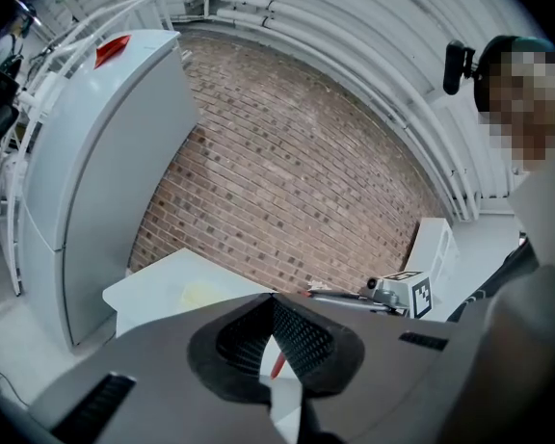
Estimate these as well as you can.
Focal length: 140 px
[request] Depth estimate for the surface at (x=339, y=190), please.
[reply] ~38.9 inches
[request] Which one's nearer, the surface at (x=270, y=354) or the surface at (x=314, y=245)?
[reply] The surface at (x=270, y=354)
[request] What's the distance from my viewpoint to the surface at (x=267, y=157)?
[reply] ~34.5 inches
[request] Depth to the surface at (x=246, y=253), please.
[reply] ~34.5 inches
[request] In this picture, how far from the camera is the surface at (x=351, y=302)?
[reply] ~6.3 inches
